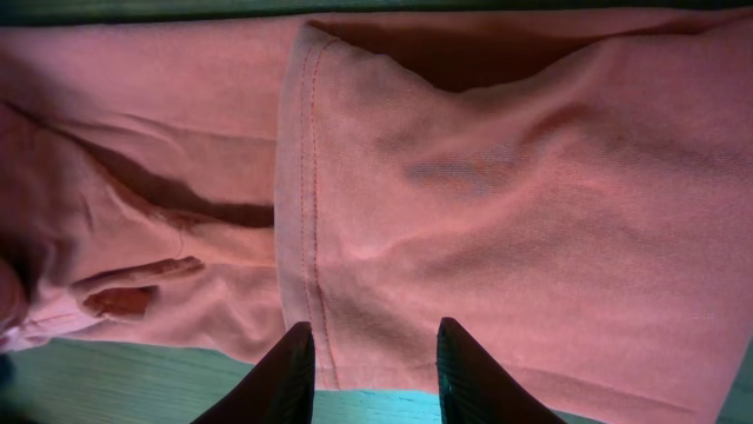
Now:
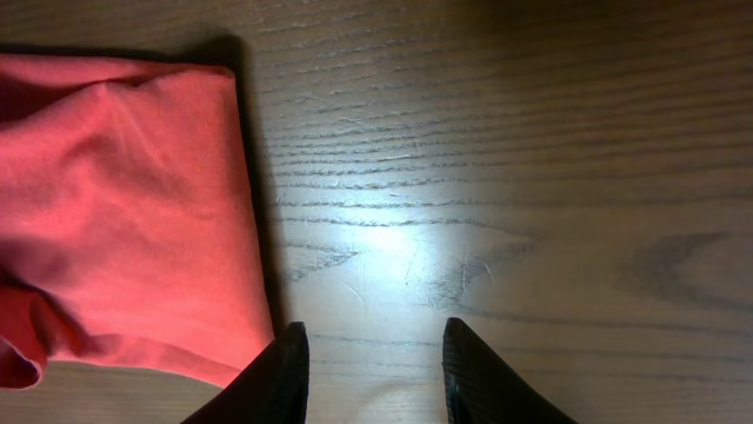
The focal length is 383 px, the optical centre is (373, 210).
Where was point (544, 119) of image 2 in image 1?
out of view
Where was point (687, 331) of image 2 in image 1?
out of view
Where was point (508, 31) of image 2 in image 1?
out of view
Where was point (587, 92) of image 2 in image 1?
out of view
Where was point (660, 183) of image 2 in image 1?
out of view
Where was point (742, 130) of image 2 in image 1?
out of view
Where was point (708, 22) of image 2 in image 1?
out of view
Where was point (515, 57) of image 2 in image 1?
out of view
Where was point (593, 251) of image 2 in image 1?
out of view
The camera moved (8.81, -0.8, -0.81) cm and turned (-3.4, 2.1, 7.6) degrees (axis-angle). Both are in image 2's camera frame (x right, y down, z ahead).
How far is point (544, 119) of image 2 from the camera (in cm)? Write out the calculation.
Same point in image 1: out of view, so can't triangulate
Depth by eye ≈ 15.3 cm
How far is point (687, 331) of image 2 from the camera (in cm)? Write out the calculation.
Same point in image 1: out of view, so can't triangulate
Depth by eye ≈ 19.2 cm
